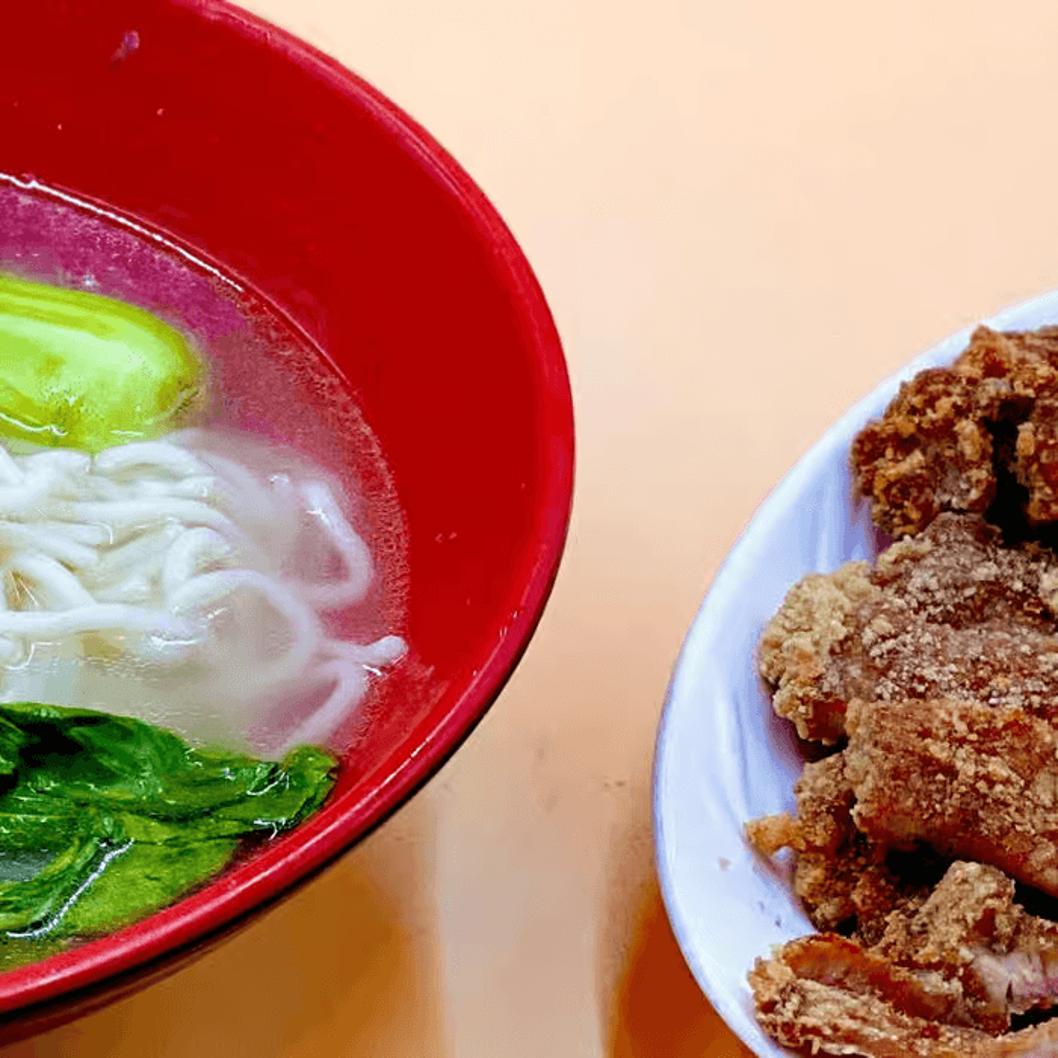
How far into the scene is the fried meat piece at x=833, y=854, counting from the camera? Use cm. Around 46.0 cm.
